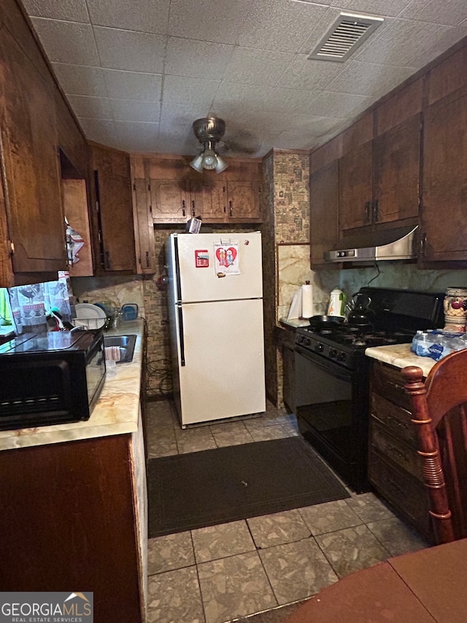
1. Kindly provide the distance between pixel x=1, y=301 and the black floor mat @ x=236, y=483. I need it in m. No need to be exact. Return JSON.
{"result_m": 1.9}
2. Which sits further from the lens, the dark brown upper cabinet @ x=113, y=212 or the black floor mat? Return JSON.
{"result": "dark brown upper cabinet"}
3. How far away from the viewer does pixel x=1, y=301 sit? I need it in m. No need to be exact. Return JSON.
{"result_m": 2.3}
